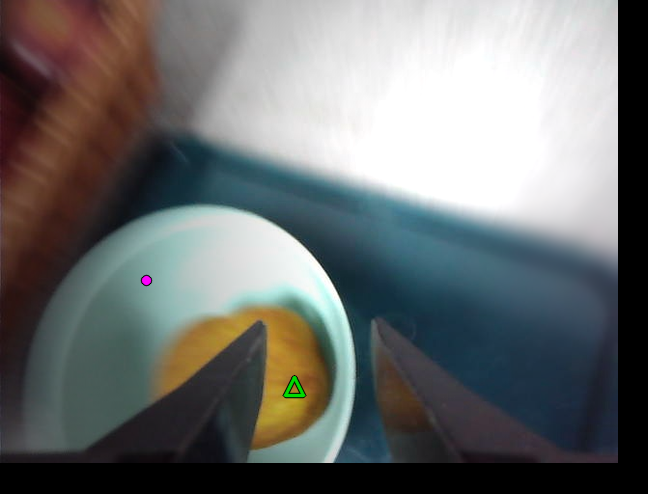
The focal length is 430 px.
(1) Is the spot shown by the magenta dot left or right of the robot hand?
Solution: left
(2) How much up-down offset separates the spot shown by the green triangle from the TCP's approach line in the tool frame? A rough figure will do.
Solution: down by 41 mm
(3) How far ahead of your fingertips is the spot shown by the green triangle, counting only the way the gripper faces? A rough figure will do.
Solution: 26 mm
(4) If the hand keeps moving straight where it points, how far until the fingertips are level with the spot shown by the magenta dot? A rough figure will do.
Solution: 64 mm
